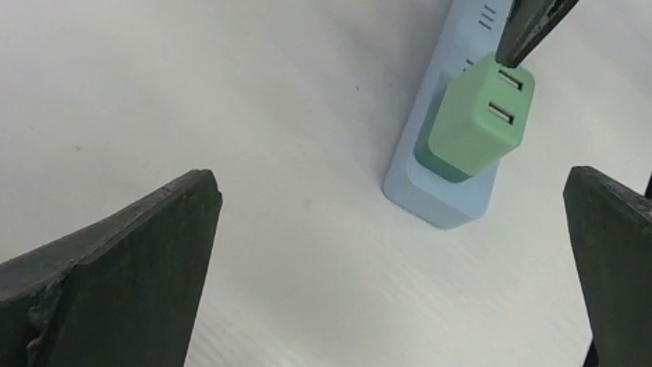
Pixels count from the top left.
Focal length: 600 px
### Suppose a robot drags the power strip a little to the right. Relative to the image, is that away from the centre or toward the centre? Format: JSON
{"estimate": "away from the centre"}

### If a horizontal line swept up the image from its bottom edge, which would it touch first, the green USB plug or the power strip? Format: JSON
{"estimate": "the power strip"}

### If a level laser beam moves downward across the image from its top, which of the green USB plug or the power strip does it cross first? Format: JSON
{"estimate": "the green USB plug"}

